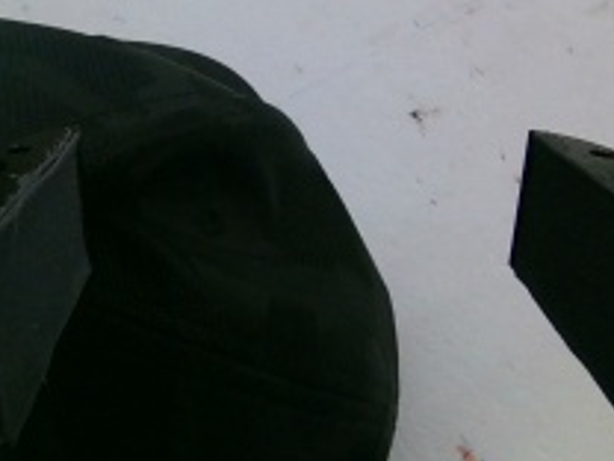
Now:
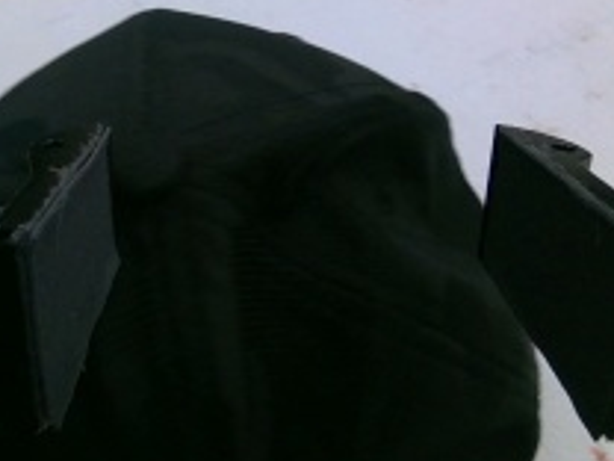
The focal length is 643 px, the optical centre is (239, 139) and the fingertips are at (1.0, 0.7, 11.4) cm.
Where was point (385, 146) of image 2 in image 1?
[205, 162]
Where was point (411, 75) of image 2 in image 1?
[295, 57]
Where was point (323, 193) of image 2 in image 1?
[122, 223]
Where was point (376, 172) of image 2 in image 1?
[198, 191]
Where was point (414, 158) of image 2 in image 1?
[245, 170]
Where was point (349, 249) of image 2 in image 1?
[161, 280]
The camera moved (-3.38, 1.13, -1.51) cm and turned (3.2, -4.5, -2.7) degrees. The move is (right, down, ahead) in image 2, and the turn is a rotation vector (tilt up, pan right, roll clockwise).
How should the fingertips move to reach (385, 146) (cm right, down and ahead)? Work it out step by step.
Match in image 1: (205, 162)
Lens distortion: small
Without the rotation = (205, 162) rotated by (-3.2, 4.5, 2.7) degrees = (254, 198)
Parallax in x = 254 - 385 = -131 px
Pixels from centre = 254 - 239 = 15 px
Depth = (focal length * move right - pixels from centre * move ahead) / parallax = (643 * (-3.38) - 15 * (-1.51)) / (-131) = (-2173.34 - (-22.65)) / (-131) = -2150.69 / (-131) = 16.4 cm
Right of the camera = (x - centre x) * depth / focal length = (385 - 239) * 16.4 / 643 = 3.7 cm
Down from the camera = (y - centre y) * depth / focal length = (146 - 139) * 16.4 / 643 = 0.2 cm
From the fingertips = (right, down, depth) - fingertips = (3.7, 0.2, 16.4) - (1.0, 0.7, 11.4) = (2.7, -0.5, 5.0) cm
Would closing now pinch that exact spot? no
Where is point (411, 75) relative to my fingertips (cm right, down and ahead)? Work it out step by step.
Match in image 1: (295, 57)
Lens distortion: small
Without the rotation = (295, 57) rotated by (-3.2, 4.5, 2.7) degrees = (349, 97)
Parallax in x = 349 - 411 = -62 px
Pixels from centre = 349 - 239 = 110 px
Depth = (focal length * move right - pixels from centre * move ahead) / parallax = (643 * (-3.38) - 110 * (-1.51)) / (-62) = (-2173.34 - (-166.1)) / (-62) = -2007.24 / (-62) = 32.4 cm
Right of the camera = (x - centre x) * depth / focal length = (411 - 239) * 32.4 / 643 = 8.7 cm
Down from the camera = (y - centre y) * depth / focal length = (75 - 139) * 32.4 / 643 = -3.2 cm
From the fingertips = (right, down, depth) - fingertips = (8.7, -3.2, 32.4) - (1.0, 0.7, 11.4) = (7.7, -3.9, 21.0) cm
Would closing now pinch that exact spot? no
